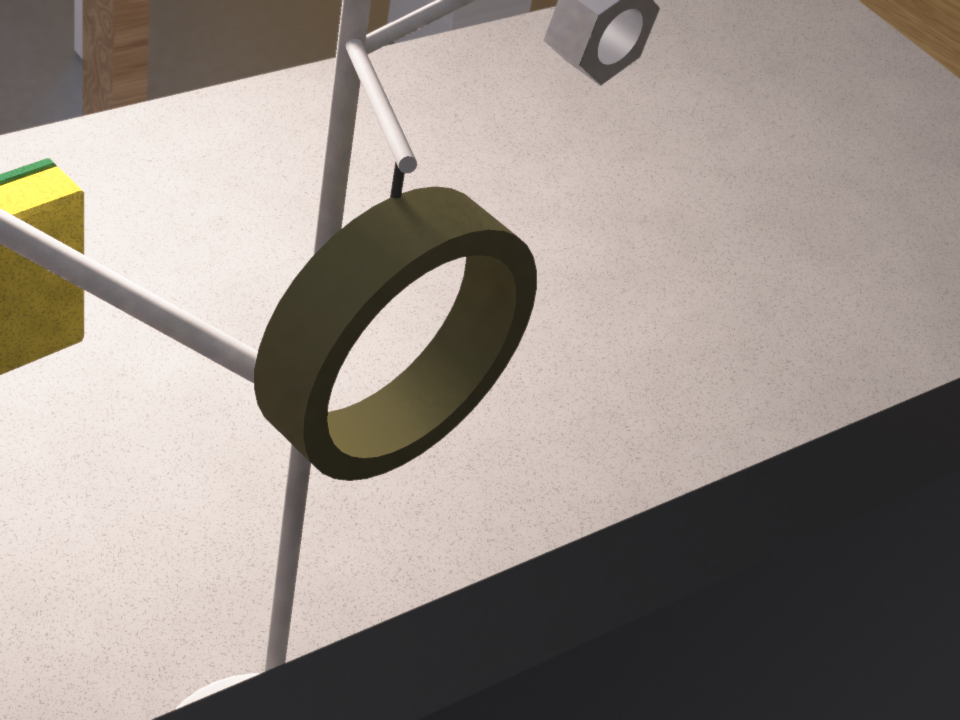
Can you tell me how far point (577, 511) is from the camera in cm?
103.0

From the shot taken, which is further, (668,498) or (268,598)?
(668,498)

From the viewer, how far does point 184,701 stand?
0.88 metres

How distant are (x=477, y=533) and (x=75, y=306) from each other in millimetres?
326

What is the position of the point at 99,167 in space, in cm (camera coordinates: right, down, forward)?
(-25.9, -13.1, 119.5)

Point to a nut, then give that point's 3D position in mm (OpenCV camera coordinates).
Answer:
(601, 34), at (47, -125, 675)

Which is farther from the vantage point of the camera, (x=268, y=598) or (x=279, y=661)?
(x=268, y=598)

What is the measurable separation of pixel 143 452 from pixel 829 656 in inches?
27.02

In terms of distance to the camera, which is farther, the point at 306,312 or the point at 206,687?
the point at 206,687

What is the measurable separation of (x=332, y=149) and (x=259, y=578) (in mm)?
409

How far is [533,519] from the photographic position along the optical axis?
102.0cm

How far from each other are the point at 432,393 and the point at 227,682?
36.6cm

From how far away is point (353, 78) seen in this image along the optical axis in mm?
583

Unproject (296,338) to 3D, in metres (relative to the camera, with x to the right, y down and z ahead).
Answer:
(-0.053, -0.006, 0.504)

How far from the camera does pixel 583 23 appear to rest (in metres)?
0.67

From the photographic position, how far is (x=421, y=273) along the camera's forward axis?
0.51 m

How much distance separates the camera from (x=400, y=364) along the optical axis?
3.604 feet

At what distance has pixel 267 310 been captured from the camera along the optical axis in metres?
1.12
